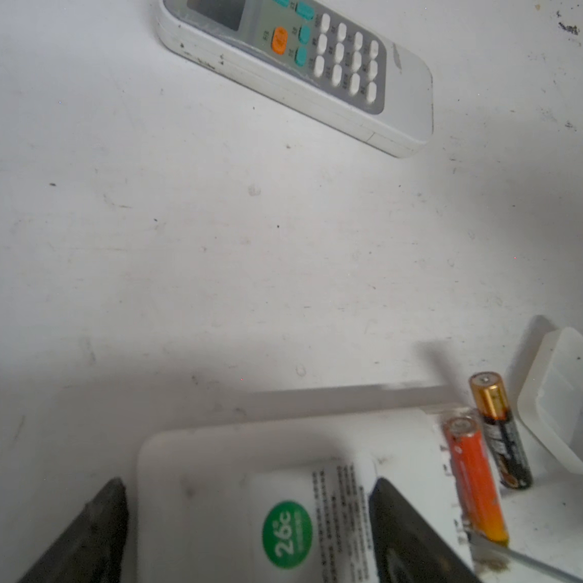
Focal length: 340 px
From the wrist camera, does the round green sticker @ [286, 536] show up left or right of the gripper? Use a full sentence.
In this image, the round green sticker @ [286, 536] sits on the gripper's right.
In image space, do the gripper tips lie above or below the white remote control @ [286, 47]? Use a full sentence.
In the picture, the gripper tips are below the white remote control @ [286, 47].
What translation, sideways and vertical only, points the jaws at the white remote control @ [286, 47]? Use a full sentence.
In the plane normal to the approach direction, the tool must move to align with the white remote control @ [286, 47] by 2.0 cm to the right and 11.2 cm up.
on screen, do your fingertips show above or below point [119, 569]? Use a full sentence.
In the camera image, the fingertips are above point [119, 569].
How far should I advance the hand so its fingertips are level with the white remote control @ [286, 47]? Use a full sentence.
The approach-axis offset between the TCP and the white remote control @ [286, 47] is 11.6 cm.
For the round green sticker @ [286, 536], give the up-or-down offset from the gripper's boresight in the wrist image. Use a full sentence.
The gripper's vertical error to the round green sticker @ [286, 536], expressed in its own frame, is 0.8 cm down.
